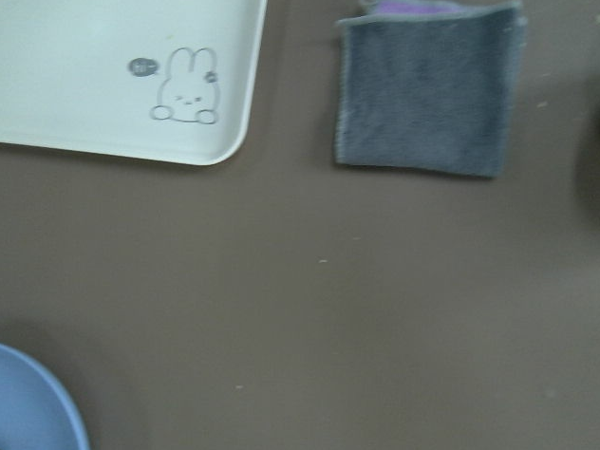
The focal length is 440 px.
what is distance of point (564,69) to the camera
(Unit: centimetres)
Its depth is about 31.6 cm.
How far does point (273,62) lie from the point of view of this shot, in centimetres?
35.5 cm, roughly.
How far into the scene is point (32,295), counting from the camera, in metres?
Depth: 0.390 m.
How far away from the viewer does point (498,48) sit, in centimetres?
I'd say 31.9 cm.
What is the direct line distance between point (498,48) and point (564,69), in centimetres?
Around 4.9 cm, point to point.
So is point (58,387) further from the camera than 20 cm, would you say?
Yes.
